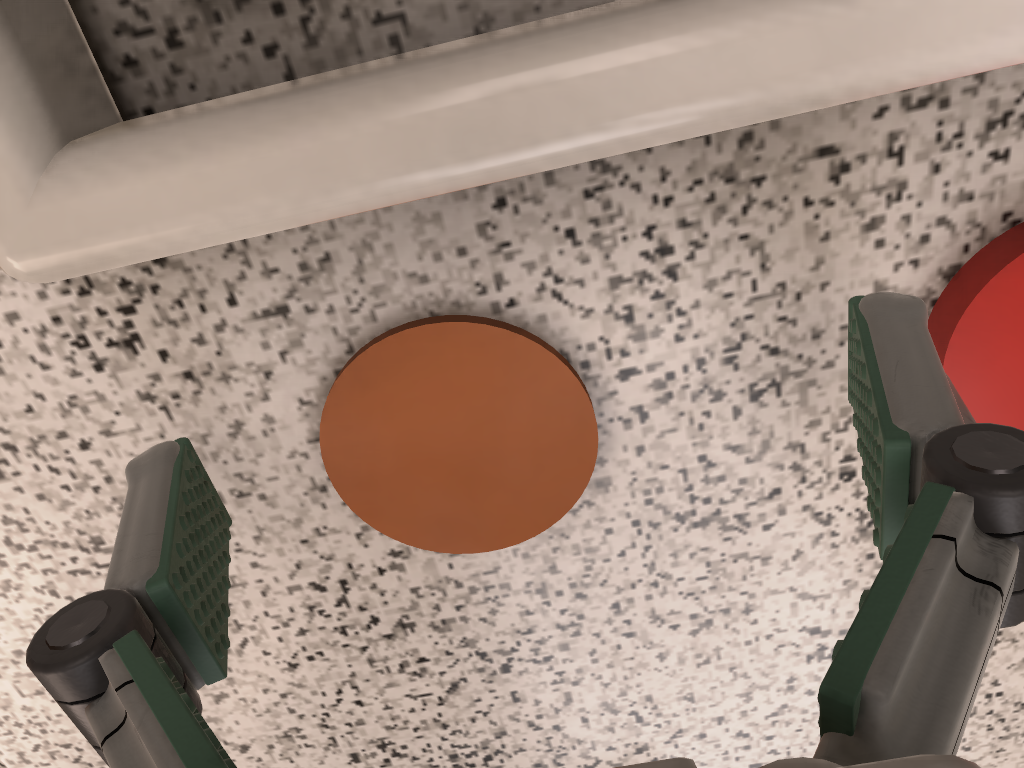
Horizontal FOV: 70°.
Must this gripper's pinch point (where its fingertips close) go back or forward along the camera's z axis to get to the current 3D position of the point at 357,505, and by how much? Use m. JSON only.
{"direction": "forward", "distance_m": 0.035}

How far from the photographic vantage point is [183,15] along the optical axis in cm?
14.0

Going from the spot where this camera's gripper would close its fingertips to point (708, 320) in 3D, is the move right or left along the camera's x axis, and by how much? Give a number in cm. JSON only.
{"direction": "right", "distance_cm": 4.5}

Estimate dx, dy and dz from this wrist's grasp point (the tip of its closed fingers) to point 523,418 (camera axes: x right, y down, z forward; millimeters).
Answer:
(2, 2, 23)

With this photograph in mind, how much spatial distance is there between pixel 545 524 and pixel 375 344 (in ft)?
0.22

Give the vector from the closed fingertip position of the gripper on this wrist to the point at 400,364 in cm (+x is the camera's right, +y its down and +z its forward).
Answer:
(-2.7, -1.1, 1.5)

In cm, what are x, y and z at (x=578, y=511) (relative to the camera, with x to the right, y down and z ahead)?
(1.8, 3.5, 20.1)

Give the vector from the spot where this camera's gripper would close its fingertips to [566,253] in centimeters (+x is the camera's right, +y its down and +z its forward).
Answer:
(1.1, -3.6, 0.6)

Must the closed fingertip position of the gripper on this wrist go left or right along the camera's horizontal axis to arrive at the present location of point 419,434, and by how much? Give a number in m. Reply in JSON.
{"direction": "left", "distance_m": 0.024}

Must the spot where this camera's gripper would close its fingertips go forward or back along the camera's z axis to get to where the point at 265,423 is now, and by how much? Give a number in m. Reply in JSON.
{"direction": "forward", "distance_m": 0.026}

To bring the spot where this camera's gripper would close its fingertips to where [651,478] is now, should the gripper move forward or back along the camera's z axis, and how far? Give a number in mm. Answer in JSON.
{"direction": "forward", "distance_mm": 37}

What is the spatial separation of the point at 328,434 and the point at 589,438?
0.07 m

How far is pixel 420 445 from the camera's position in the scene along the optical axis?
0.604ft

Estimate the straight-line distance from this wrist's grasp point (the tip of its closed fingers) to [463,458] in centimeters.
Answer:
3.3

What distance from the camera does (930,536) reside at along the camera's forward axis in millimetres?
90

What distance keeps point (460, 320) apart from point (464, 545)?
0.07 meters

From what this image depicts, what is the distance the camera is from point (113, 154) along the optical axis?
117mm

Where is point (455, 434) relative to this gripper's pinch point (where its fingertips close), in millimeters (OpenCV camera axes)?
(-15, 6, 25)

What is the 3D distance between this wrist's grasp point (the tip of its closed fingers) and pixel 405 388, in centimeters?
3.3

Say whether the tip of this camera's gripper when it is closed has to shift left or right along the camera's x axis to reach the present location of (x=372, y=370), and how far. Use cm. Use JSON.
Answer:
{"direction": "left", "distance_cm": 3.4}
